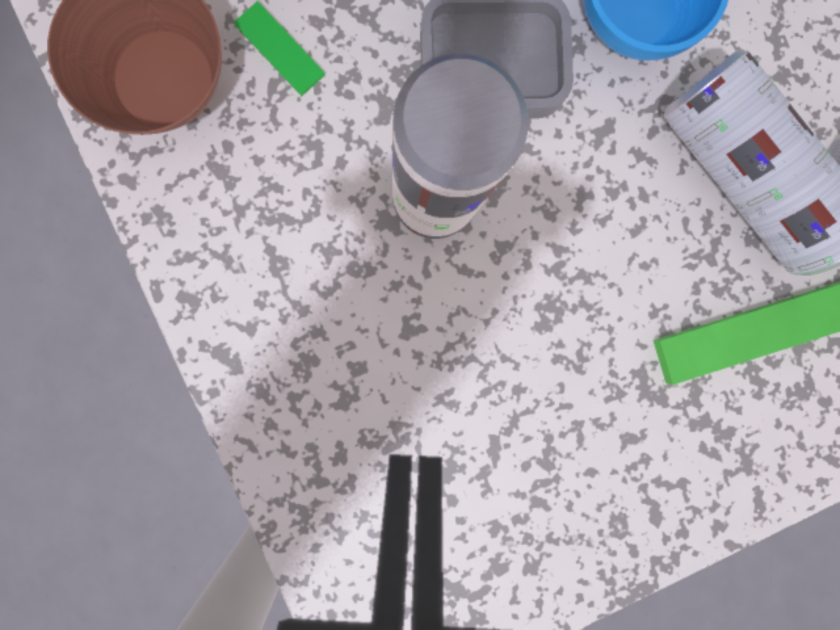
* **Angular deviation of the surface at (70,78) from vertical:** 21 deg
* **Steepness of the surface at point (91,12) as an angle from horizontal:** 67 deg
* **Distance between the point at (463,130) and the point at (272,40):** 19.4 cm
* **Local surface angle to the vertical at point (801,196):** 60 deg
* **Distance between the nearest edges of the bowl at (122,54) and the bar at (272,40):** 2.2 cm
